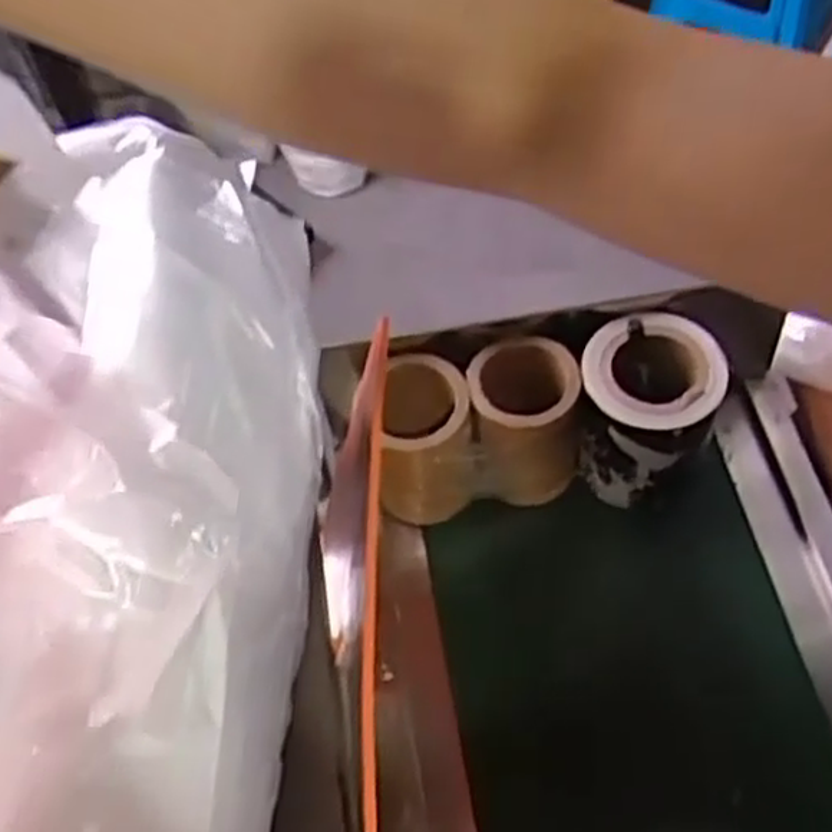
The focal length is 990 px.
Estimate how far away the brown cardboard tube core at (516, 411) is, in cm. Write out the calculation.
Opposite edges: (524, 337), (524, 507)
Physical span ≈ 15.4 cm
Span in the image = 507 - 337 = 170 px
Depth = focal length * physical span / span in the image = 990 * 15.4 / 170 = 89.7 cm
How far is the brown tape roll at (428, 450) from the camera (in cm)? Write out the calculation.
Opposite edges: (431, 354), (427, 525)
Physical span ≈ 15.3 cm
Span in the image = sqrt((431 - 427)^2 + (525 - 354)^2) = 171 px
Depth = focal length * physical span / span in the image = 990 * 15.3 / 171 = 88.6 cm
